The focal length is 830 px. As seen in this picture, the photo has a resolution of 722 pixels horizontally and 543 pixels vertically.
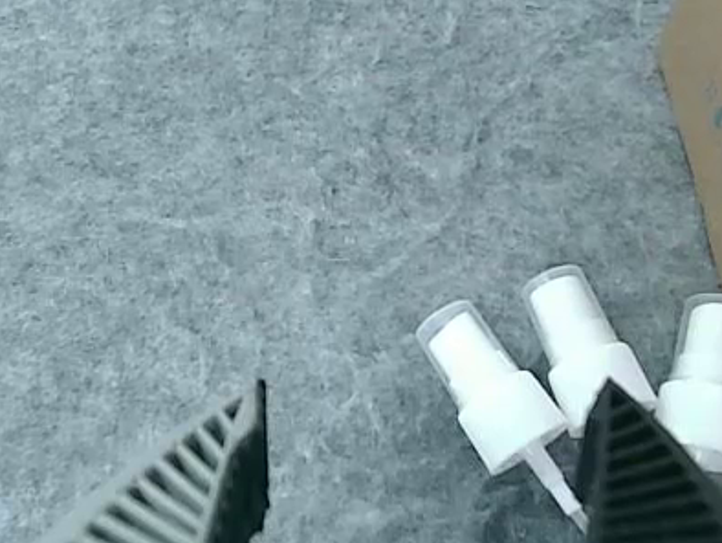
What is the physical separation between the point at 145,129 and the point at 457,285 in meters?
0.106

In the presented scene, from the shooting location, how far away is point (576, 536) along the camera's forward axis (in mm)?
199

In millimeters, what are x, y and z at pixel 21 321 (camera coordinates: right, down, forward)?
(-94, 14, 229)

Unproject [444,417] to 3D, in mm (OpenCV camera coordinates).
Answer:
(22, 38, 212)

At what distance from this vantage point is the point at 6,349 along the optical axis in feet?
0.741

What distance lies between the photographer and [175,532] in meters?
0.096

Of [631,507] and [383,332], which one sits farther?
[383,332]

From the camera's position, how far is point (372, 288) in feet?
0.750

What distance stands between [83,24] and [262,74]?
62 mm

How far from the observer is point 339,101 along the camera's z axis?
0.257 m

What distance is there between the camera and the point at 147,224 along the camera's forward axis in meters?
0.240

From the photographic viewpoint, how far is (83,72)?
26.3 cm

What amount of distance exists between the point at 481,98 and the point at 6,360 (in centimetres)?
15.7

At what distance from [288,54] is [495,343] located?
11.9 centimetres

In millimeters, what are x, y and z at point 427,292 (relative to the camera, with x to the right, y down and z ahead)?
(18, 6, 227)

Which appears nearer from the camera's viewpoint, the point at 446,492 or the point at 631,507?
the point at 631,507

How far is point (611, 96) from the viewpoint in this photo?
25.6 centimetres

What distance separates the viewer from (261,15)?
0.894ft

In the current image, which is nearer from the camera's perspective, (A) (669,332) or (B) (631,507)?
(B) (631,507)

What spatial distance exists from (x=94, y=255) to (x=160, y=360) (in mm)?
38

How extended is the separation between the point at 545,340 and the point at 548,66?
9.6 centimetres
